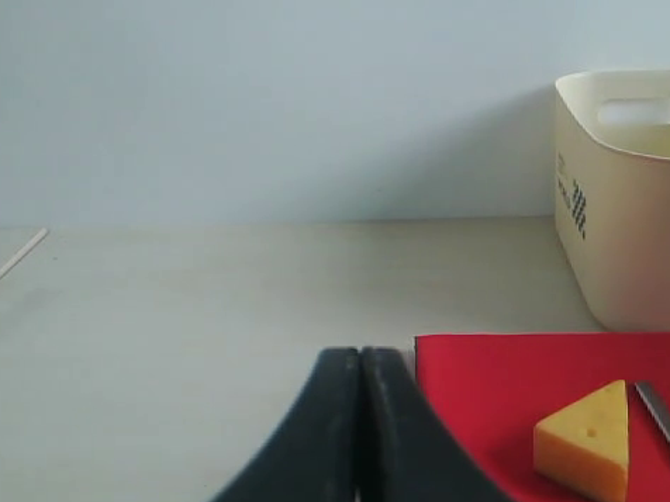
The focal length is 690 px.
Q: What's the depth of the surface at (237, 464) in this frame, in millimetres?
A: About 407 mm from the camera.
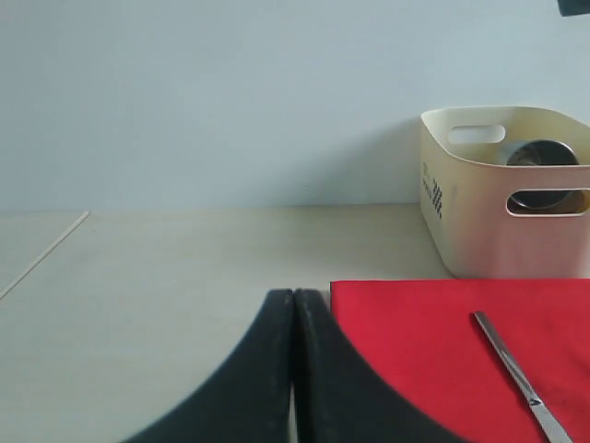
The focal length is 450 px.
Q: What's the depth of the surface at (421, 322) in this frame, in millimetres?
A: About 439 mm from the camera.
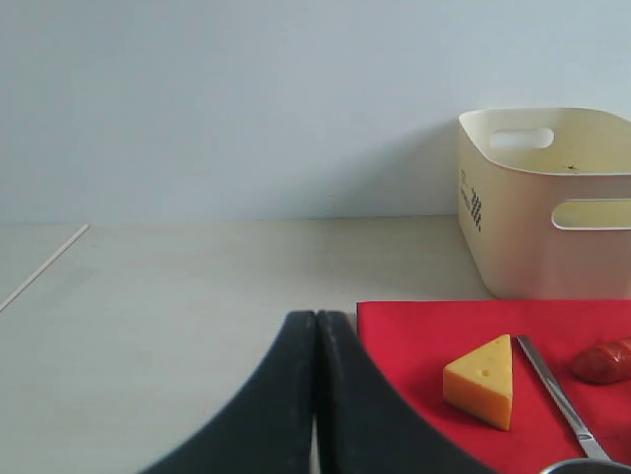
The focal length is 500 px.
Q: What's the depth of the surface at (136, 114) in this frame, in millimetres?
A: About 655 mm from the camera.
